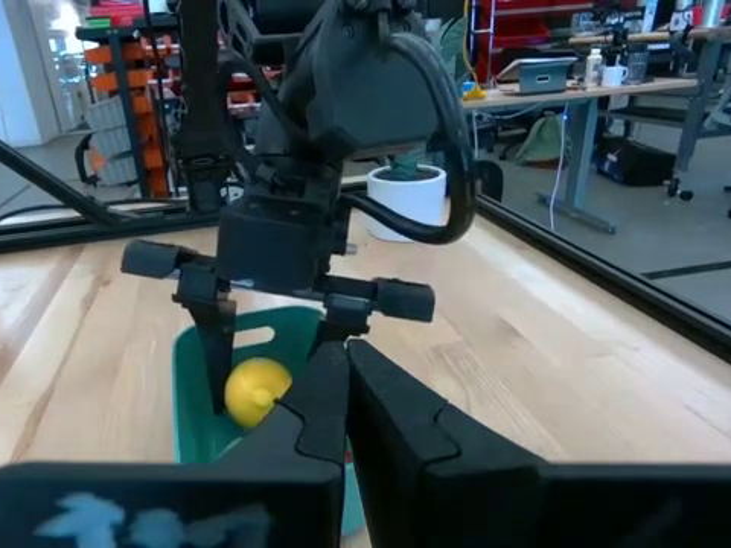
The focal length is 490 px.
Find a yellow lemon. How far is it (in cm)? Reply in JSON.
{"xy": [258, 390], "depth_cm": 28.7}
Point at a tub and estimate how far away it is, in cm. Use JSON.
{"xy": [194, 399], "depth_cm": 31.0}
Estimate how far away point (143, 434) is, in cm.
31.0
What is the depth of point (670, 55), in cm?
230.4
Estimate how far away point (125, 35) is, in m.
1.988
